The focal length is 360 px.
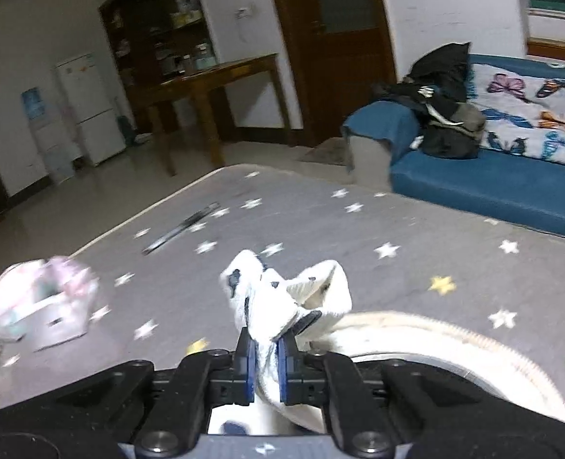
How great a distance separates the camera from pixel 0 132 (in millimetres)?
3490

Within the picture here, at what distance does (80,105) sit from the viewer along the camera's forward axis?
3768 millimetres

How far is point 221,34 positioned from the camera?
2.882 m

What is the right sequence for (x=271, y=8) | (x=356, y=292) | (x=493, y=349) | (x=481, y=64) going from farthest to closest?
(x=271, y=8) > (x=481, y=64) > (x=356, y=292) > (x=493, y=349)

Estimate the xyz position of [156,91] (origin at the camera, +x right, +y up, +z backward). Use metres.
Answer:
(-0.936, 1.056, -2.471)

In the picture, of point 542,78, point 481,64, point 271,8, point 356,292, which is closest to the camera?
point 356,292

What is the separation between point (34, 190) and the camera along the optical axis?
3.978 metres

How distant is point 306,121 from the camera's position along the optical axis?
276.0 cm

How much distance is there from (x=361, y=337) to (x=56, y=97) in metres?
5.038

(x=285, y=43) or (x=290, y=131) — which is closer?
(x=285, y=43)

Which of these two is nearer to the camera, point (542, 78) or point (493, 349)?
point (493, 349)

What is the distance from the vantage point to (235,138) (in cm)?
347.3

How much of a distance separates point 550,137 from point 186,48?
3.390 meters

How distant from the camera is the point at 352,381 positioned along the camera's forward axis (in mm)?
82

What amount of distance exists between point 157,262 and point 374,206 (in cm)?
31.4

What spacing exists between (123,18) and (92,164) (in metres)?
2.007

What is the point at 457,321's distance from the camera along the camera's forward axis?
0.951ft

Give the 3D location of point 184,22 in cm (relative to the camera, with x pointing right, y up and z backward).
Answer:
(-96.6, 213.9, -315.8)

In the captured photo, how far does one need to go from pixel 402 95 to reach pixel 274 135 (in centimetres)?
180.2

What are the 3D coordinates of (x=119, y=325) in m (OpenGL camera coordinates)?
(-0.190, -0.110, -0.380)

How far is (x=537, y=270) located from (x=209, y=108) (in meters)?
2.256

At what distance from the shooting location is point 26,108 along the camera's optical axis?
142.85 inches

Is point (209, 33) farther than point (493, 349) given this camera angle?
Yes
